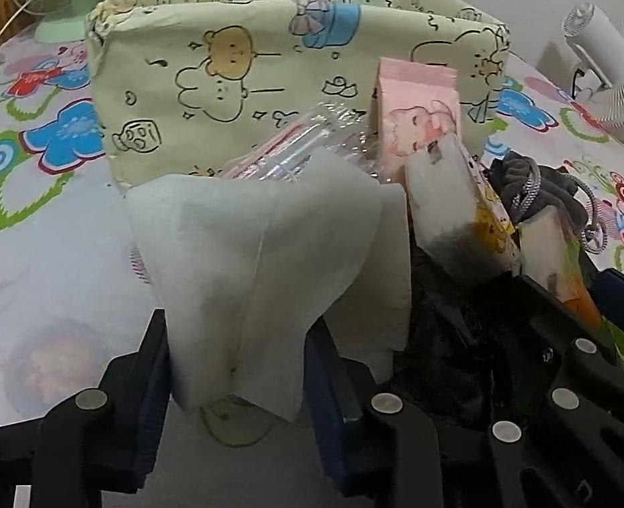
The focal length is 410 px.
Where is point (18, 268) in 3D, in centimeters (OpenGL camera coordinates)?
(-13.9, -1.0, -16.2)

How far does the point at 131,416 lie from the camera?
73mm

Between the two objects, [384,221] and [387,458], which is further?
[384,221]

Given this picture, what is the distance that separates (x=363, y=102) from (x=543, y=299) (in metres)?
0.116

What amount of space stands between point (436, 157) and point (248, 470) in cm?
12.0

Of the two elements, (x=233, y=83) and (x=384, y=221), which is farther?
(x=233, y=83)

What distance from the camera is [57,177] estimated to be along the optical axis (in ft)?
0.689

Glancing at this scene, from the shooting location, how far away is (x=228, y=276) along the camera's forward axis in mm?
108

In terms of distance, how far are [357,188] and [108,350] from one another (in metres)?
0.109

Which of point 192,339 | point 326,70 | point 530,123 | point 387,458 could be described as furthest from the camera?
point 530,123

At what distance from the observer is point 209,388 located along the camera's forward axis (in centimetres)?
10.4

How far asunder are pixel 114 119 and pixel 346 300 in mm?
127

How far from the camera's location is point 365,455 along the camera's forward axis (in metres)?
0.075

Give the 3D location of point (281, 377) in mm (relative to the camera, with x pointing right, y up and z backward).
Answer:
(-8, -36, -117)

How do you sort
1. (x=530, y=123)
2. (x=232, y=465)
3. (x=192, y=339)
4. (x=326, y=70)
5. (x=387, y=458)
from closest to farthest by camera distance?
(x=387, y=458) < (x=192, y=339) < (x=232, y=465) < (x=326, y=70) < (x=530, y=123)

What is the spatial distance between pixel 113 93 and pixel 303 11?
88 mm

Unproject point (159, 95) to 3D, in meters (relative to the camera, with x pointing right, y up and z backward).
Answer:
(-0.064, 0.067, -0.158)

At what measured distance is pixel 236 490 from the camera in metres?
0.115

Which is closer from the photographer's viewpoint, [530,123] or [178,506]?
[178,506]

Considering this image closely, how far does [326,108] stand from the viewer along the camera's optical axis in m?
0.179

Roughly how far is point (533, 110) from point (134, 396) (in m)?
0.396

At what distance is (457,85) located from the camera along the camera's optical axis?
18.0 centimetres

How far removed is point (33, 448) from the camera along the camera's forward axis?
0.062 metres
